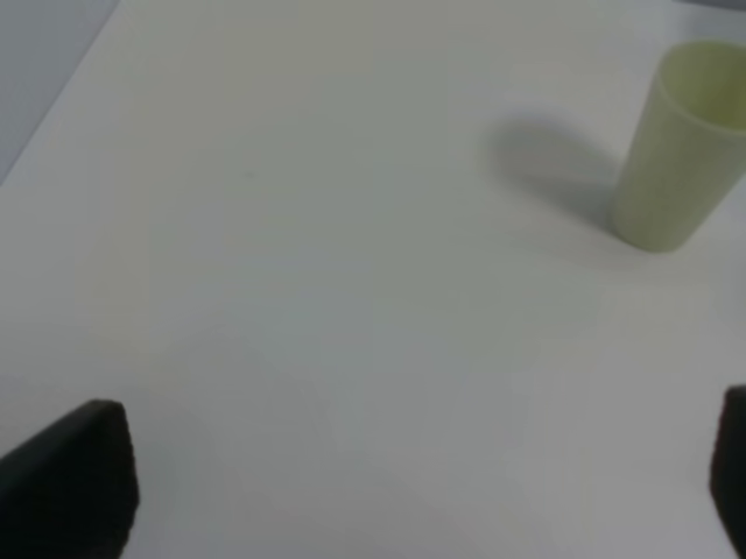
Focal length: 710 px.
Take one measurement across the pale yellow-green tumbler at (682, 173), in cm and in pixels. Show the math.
True size ≈ 12.9 cm
Edge pixels: (655, 252), (728, 43)
Apparent size = √((728 − 655)² + (252 − 43)²) = 221 px
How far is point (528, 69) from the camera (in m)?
0.585
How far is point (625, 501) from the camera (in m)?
0.349
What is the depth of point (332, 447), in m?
0.361
